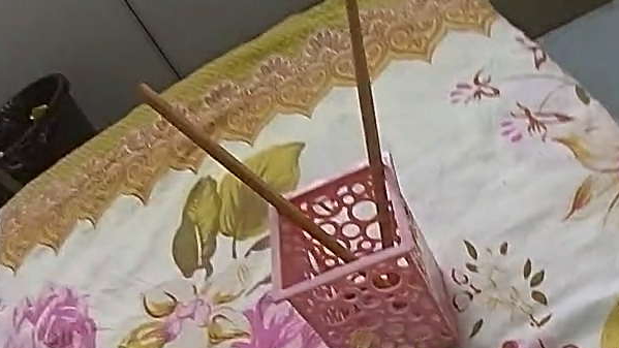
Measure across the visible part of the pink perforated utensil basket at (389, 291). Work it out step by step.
Actual span ≈ 7.5 cm
Opposite edges: (293, 303), (427, 247)
Span in the image = √((427 - 293)² + (303 - 247)²) = 145 px
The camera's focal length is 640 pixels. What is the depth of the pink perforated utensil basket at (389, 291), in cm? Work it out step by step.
Depth = focal length × actual span / span in the image = 640 × 7.5 / 145 = 33.1 cm
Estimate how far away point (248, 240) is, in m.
0.51
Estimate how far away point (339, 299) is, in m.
0.33
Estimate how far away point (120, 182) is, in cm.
62.6
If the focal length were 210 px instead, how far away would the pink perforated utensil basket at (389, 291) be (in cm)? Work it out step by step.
Depth = focal length × actual span / span in the image = 210 × 7.5 / 145 = 10.9 cm
